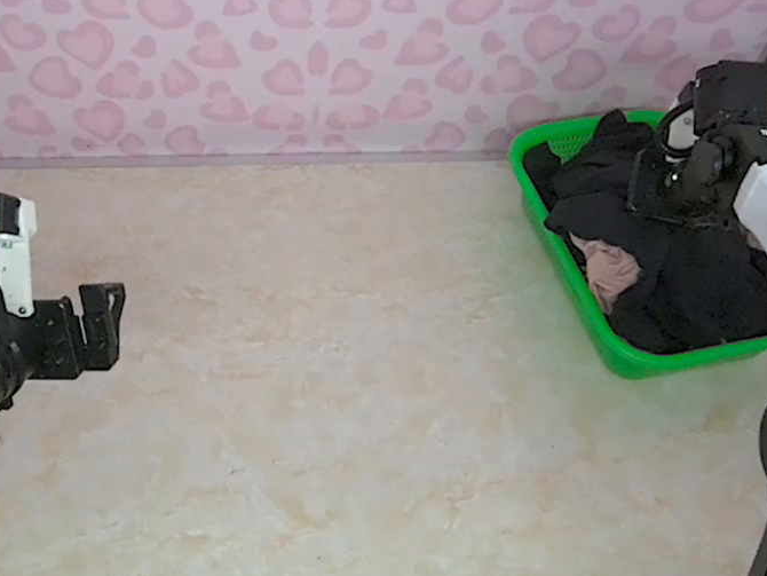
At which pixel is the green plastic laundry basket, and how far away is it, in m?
(563, 139), 1.143 m
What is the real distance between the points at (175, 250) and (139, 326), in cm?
12.7
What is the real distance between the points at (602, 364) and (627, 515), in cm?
18.2
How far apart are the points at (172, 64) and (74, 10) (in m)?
0.14
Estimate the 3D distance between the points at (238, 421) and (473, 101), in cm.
55.6
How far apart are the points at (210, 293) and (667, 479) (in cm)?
56.5
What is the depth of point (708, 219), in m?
0.86
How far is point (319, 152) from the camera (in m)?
1.26
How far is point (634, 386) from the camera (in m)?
0.99
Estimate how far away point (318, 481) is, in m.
0.93
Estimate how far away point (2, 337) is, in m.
0.62
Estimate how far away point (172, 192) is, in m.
1.20
